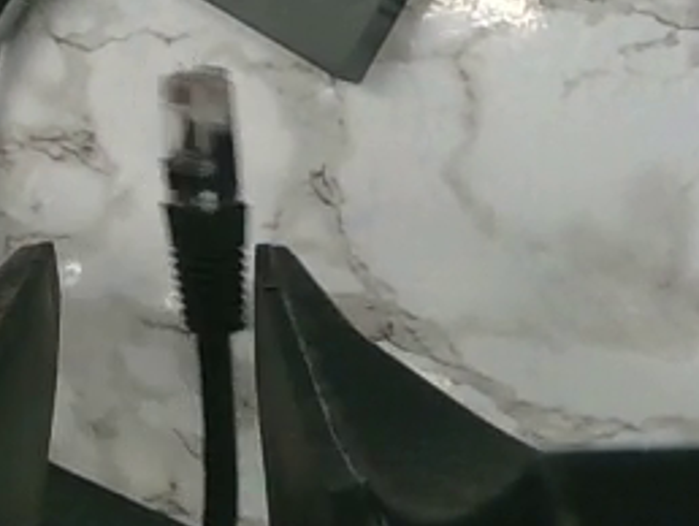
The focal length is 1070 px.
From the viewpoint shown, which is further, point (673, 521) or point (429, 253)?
point (429, 253)

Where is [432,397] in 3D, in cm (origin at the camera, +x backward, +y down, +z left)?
(-9.5, 1.1, -0.7)

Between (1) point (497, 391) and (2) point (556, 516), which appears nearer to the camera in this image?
(2) point (556, 516)

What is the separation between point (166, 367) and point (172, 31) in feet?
0.375

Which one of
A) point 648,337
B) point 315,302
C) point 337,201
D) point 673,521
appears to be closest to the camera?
point 673,521

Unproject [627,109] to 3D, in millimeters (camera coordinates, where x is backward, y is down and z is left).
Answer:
(-316, -45, -79)

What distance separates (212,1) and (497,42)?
87 millimetres

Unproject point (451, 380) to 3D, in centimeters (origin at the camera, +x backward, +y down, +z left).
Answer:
(-33.7, 3.5, -3.0)

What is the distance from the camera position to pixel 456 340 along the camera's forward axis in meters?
0.335

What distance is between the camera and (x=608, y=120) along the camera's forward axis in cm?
31.7

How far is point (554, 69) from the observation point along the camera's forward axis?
0.320m

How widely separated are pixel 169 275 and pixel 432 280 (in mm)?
89

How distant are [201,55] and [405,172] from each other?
0.079m

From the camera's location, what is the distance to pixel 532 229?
1.070ft

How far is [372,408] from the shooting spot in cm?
9.1

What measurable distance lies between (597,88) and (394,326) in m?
0.094

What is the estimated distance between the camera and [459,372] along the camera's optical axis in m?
0.336

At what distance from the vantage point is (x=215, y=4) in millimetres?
321

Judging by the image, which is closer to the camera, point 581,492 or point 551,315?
point 581,492

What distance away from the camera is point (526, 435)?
0.332 meters

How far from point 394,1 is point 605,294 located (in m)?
0.105

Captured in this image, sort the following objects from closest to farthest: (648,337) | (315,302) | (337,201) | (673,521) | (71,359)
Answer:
(673,521) → (315,302) → (648,337) → (337,201) → (71,359)

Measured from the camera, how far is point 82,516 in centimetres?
37.9
